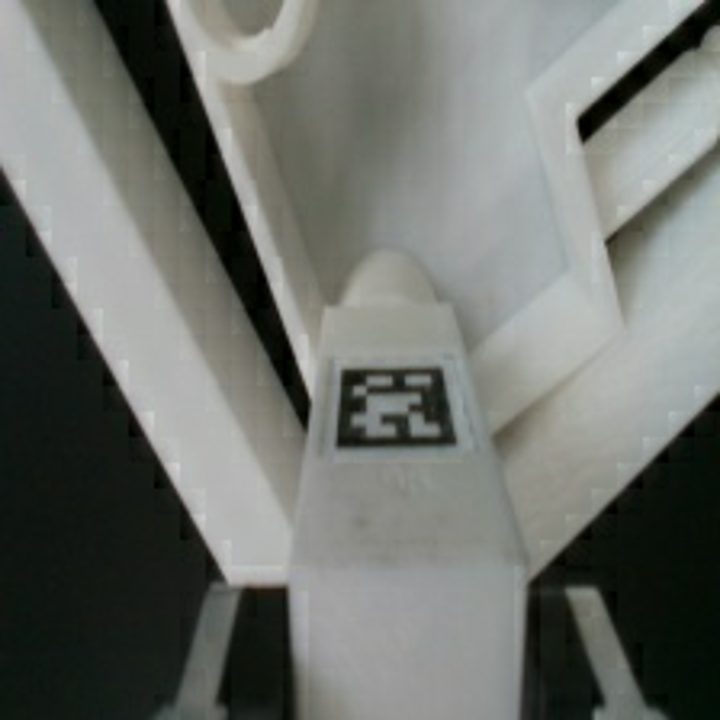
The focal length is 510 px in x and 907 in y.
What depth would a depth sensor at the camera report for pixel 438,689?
0.068 m.

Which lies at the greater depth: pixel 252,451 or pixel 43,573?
Pixel 43,573.

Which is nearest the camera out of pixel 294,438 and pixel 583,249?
Pixel 583,249.

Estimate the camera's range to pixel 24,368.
0.161 m.

